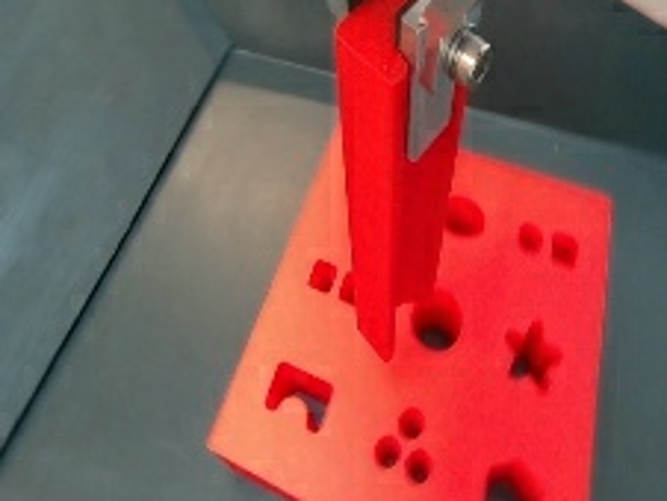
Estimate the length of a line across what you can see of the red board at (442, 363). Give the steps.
Actual size ≈ 23.4 cm
Edges: (248, 342), (597, 381)
Size in pixels = √((597 - 248)² + (381 - 342)²) = 351 px
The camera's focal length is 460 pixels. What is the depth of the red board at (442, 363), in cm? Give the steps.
Distance = focal length × actual size / size in pixels = 460 × 23.4 / 351 = 30.7 cm
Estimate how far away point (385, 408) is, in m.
0.298
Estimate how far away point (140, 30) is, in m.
0.469
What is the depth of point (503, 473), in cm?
29.0
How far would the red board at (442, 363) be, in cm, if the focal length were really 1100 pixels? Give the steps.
Distance = focal length × actual size / size in pixels = 1100 × 23.4 / 351 = 73.3 cm
